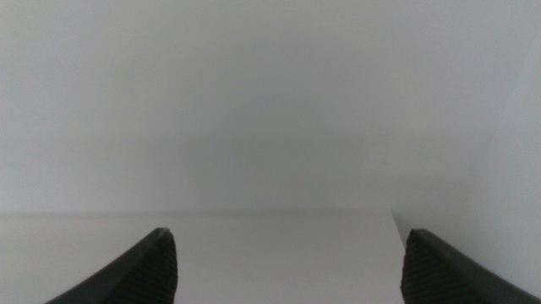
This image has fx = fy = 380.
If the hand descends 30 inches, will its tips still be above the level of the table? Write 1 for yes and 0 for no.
0.

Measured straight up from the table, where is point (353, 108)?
It's 8.6 inches up.

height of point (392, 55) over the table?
Its height is 12.0 inches.

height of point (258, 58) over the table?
It's 11.9 inches up.

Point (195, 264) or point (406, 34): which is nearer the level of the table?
It's point (195, 264).

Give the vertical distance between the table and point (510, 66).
Its height is 11.4 inches.

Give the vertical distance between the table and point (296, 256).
Its height is 0.0 inches.

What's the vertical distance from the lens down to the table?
The camera is at 19.5 inches.

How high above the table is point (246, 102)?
It's 9.1 inches up.

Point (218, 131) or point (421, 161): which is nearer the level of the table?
It's point (421, 161).

